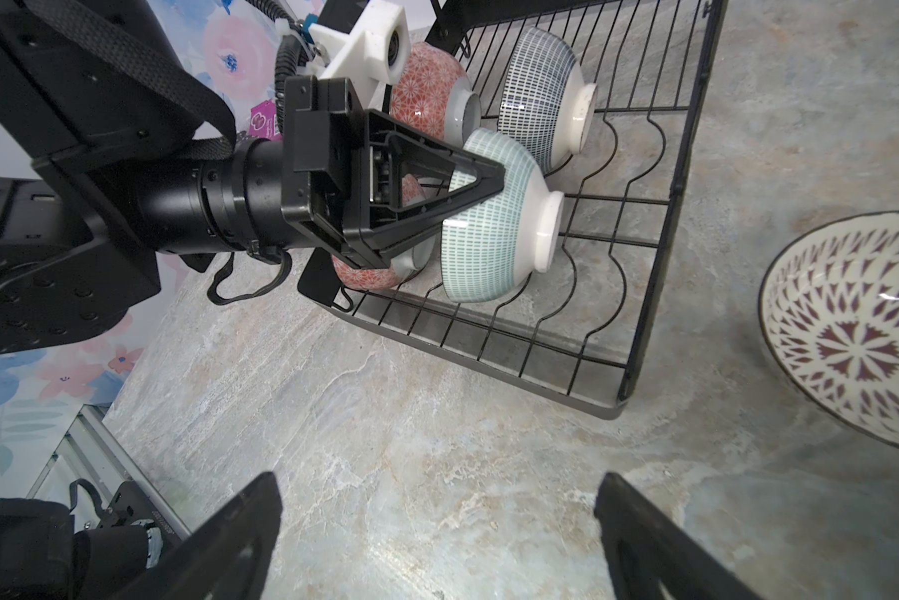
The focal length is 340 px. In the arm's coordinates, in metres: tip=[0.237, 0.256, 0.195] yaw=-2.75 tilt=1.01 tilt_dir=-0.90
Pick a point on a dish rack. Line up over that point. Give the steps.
Dish rack: pixel (561, 338)
Going straight down, the gripper lands at: (543, 492)
Gap right in the picture: about 0.029 m
Gap up in the picture: about 0.106 m
Picture right, in the arm's axes = (cos(yaw), sin(yaw)) = (cos(-2.75), sin(-2.75)) = (-0.924, -0.382)
Picture up, in the arm's axes = (-sin(yaw), cos(yaw)) = (0.382, -0.924)
Move = gap right * picture right + gap up * picture up = 0.029 * (-0.924, -0.382) + 0.106 * (0.382, -0.924) = (0.014, -0.109) m
Goal = tip + move = (0.237, 0.256) + (0.014, -0.109) = (0.251, 0.147) m
Distance to move = sqrt(0.014^2 + (-0.109)^2) = 0.110 m
Lined up already (within 0.02 m)? 0.110 >= 0.02, so no
